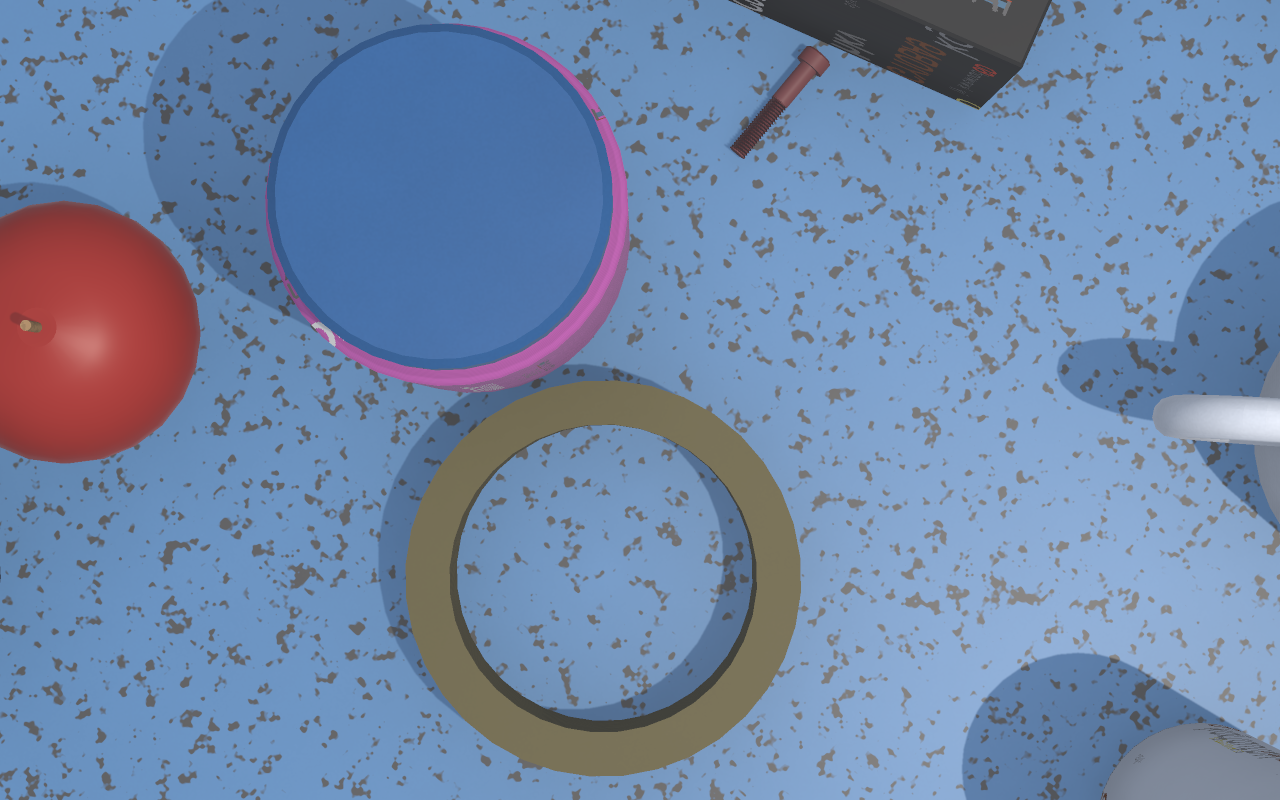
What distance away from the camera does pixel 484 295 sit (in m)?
0.504

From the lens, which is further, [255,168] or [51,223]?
[255,168]

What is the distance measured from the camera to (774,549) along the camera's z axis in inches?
23.30

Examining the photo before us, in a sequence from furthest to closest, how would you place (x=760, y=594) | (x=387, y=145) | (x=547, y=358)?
(x=760, y=594)
(x=547, y=358)
(x=387, y=145)

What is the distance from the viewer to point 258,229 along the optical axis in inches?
24.29

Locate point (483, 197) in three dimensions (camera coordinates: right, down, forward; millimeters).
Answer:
(-33, -43, 504)

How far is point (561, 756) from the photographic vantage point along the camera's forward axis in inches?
23.27

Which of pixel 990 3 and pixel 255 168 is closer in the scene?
pixel 990 3

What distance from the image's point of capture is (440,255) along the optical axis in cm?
50.4

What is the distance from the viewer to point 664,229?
0.617 meters

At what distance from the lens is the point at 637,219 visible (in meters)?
0.617

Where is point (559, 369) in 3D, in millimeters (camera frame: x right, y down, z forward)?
(-21, -8, 617)

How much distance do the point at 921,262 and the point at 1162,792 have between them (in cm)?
14.8

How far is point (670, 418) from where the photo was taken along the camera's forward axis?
23.32 inches

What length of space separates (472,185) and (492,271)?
19 mm

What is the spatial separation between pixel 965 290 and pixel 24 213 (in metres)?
0.236

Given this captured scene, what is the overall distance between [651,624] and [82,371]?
158 mm
